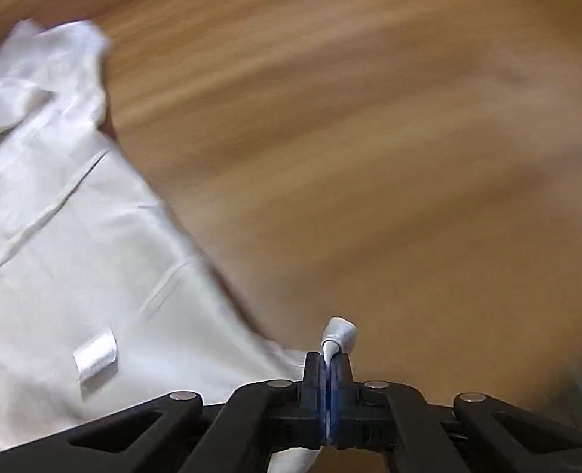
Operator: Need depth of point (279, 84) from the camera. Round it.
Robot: Looks like 35 cm.
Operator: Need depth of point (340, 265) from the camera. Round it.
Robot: Looks like 25 cm.
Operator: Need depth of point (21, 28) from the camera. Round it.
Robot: Looks like 45 cm.
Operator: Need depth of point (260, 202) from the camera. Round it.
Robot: Looks like 28 cm.
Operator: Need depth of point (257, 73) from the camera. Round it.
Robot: Looks like 36 cm.
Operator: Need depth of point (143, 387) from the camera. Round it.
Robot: Looks like 22 cm.
